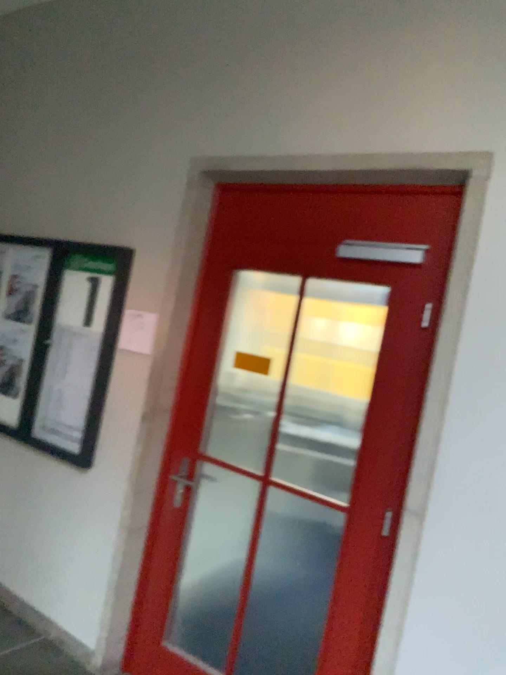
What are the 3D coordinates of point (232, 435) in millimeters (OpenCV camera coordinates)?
(-94, 486, 2627)

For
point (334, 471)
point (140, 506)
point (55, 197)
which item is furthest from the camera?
point (55, 197)

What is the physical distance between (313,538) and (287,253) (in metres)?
1.18

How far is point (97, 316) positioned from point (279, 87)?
1.44 m

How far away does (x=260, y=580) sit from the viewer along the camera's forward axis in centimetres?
233

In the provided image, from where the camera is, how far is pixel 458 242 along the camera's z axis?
199 cm

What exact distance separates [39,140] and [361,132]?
7.00 ft

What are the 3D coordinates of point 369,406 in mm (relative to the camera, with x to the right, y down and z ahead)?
(444, 288, 2150)

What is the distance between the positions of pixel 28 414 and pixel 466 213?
2.49m

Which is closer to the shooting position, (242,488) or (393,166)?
(393,166)

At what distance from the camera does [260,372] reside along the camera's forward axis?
2.62 metres

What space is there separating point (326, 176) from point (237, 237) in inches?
20.4

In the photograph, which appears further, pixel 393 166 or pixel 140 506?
pixel 140 506

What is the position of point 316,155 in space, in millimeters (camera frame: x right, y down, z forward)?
(265, -721, 2340)

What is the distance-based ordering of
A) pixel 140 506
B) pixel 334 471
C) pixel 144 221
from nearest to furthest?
pixel 334 471 → pixel 140 506 → pixel 144 221

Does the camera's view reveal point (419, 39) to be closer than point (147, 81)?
Yes

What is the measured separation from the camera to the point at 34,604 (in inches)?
117

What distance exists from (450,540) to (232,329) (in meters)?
1.36

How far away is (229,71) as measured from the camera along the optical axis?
2.67 metres

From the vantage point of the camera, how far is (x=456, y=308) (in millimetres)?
1950

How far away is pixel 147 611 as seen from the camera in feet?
8.74

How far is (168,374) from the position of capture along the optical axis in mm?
2666

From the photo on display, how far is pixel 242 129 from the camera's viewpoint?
2.59 m
